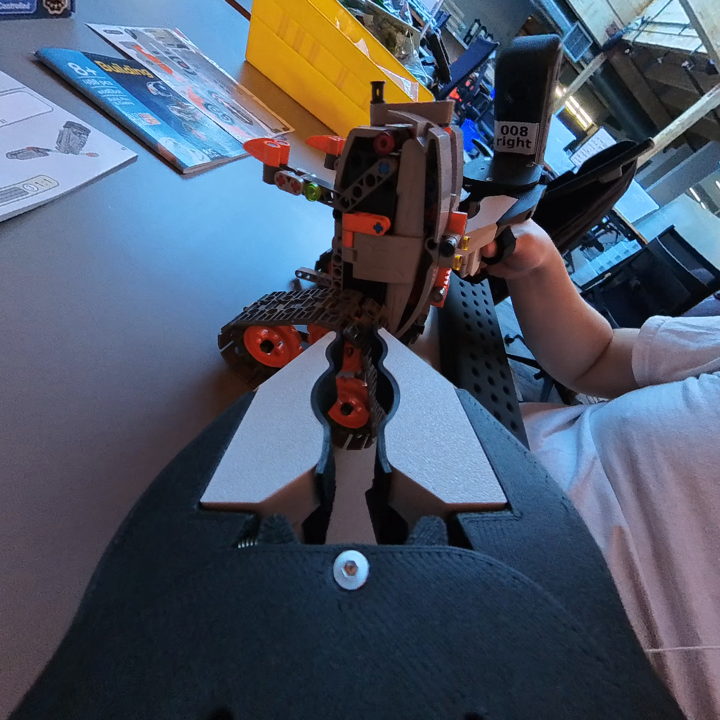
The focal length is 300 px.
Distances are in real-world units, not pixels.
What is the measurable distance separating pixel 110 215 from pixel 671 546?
46.8cm

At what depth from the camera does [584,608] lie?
0.05 metres

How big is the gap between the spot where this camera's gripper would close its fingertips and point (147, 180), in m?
0.21

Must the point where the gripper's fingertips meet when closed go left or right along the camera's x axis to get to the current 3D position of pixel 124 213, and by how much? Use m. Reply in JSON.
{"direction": "left", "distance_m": 0.157}

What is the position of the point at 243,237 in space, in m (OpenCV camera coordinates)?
(-0.098, -0.103, 0.254)

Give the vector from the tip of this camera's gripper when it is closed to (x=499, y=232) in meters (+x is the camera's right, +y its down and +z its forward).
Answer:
(0.117, -0.092, 0.098)

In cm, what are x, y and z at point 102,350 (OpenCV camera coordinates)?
(-13.2, -0.5, 15.6)

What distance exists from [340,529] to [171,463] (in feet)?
0.43

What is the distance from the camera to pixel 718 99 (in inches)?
165.45

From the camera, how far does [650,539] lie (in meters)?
0.24

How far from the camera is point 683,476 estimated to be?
9.83 inches

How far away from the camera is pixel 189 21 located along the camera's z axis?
403 mm

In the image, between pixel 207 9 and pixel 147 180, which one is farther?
pixel 207 9

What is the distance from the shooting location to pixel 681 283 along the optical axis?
4.280ft

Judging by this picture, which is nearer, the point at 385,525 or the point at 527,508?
the point at 527,508

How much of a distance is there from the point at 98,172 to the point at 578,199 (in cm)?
117.1

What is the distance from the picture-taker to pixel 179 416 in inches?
6.29

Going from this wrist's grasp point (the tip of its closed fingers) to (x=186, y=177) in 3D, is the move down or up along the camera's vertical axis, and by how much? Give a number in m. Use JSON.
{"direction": "up", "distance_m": 0.138}

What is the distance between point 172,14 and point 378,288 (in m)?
0.52

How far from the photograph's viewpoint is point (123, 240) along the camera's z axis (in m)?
0.19

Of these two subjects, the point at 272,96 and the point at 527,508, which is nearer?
the point at 527,508

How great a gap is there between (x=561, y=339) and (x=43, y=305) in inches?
19.40

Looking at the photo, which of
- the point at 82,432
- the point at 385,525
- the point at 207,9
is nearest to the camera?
the point at 82,432

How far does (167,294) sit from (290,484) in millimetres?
176

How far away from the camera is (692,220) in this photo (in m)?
4.38

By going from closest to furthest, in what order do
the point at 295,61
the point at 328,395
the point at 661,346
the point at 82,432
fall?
the point at 328,395 → the point at 82,432 → the point at 661,346 → the point at 295,61

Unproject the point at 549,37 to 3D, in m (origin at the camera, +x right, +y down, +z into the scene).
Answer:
(0.134, -0.229, 0.214)
